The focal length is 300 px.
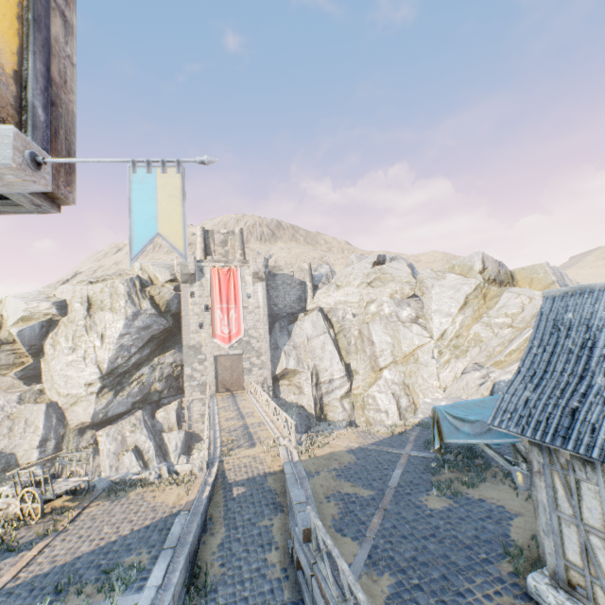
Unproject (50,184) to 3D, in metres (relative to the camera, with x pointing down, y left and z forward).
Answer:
(-0.63, 1.34, 1.61)

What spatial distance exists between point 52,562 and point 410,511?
10.4 meters

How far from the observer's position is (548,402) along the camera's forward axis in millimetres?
6219

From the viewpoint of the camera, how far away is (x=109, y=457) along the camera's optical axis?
26.8 m

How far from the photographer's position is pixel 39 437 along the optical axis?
2608 cm

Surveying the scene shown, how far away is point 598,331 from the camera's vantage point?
6355 mm

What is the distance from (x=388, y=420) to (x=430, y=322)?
32.1ft

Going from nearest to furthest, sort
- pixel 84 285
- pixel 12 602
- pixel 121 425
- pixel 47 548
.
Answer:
pixel 12 602, pixel 47 548, pixel 121 425, pixel 84 285

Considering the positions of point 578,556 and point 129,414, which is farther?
point 129,414

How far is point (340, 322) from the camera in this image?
36.1 m

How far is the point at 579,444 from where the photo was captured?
5.34m

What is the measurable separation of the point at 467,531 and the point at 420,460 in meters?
4.62

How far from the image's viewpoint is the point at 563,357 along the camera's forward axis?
6.55 metres

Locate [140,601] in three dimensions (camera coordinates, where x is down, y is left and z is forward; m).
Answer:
(6.68, 3.62, 6.76)

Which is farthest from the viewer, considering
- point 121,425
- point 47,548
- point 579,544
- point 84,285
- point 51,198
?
point 84,285

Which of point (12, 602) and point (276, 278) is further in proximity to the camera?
point (276, 278)

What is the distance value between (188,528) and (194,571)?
1.07m

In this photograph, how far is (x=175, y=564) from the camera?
7988 millimetres

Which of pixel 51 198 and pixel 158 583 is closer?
pixel 51 198

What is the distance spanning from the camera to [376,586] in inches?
271

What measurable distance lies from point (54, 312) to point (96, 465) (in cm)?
1589

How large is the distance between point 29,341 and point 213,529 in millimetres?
30966

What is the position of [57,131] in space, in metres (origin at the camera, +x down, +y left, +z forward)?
(-1.21, 1.74, 2.14)
